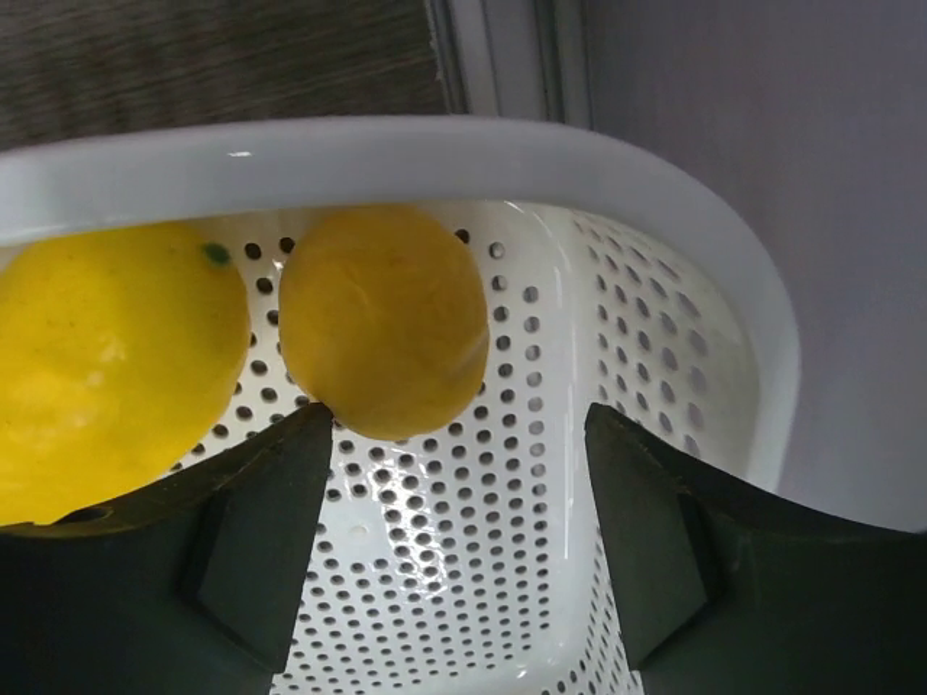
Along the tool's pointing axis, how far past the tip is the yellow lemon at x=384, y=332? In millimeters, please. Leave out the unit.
11

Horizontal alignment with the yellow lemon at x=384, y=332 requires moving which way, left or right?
left

